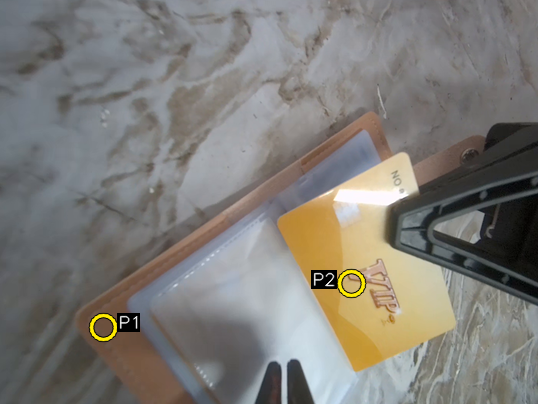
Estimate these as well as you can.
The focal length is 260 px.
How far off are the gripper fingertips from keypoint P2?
1.8 in
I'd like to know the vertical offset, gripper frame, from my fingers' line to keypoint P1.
up: 0.8 in
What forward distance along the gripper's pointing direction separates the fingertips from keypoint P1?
0.2 in
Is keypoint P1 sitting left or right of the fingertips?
left
